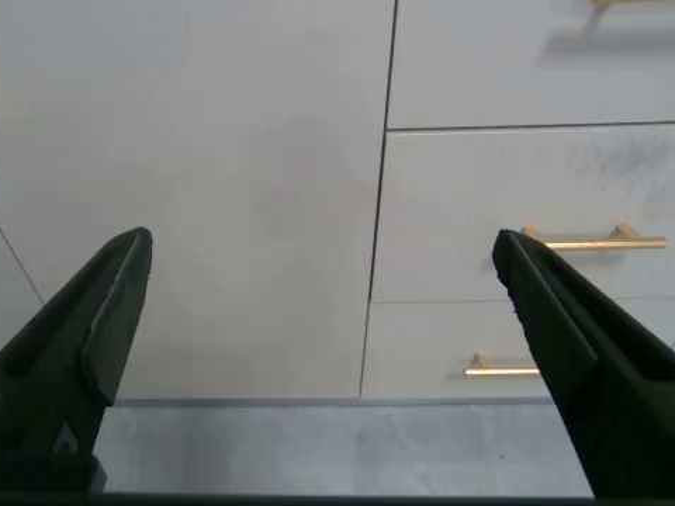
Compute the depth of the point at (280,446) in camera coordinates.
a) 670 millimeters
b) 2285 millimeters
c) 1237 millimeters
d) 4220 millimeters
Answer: a
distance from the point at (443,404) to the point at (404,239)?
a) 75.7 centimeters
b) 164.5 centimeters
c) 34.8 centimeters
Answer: c
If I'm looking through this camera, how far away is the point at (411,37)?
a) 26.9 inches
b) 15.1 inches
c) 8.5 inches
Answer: b
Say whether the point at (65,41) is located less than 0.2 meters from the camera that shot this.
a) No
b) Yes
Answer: a
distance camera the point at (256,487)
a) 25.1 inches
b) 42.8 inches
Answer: a
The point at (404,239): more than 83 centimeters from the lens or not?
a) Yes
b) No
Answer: b
